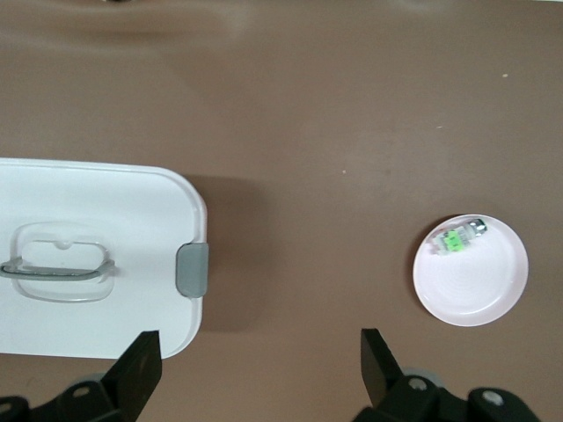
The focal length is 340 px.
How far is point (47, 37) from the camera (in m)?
0.529
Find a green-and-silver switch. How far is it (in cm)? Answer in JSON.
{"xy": [456, 237], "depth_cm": 52.6}
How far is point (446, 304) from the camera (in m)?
0.562
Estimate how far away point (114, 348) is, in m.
0.417
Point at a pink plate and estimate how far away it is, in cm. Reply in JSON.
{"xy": [471, 290], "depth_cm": 56.0}
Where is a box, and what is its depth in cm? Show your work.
Pixel: (97, 255)
Endpoints: (104, 163), (104, 358)
Size in pixels = 358 - 163 = 195 px
True size ≈ 23.9 cm
Distance from the camera = focal length × true size / size in pixels = 340 × 23.9 / 195 = 41.7 cm
